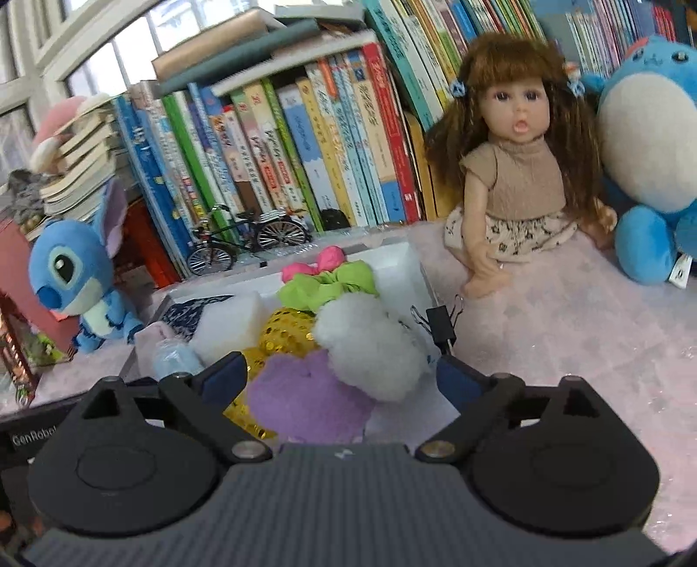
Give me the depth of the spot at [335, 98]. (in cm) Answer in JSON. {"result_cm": 34.7}
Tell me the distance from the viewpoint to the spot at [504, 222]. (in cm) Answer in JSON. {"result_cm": 29.8}
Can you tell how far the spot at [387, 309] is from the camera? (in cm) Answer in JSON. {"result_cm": 22.2}
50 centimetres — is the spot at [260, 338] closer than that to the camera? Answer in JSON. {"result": true}
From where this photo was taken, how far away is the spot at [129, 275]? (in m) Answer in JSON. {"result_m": 0.434}
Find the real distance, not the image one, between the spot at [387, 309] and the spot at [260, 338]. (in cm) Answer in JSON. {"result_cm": 10.2}
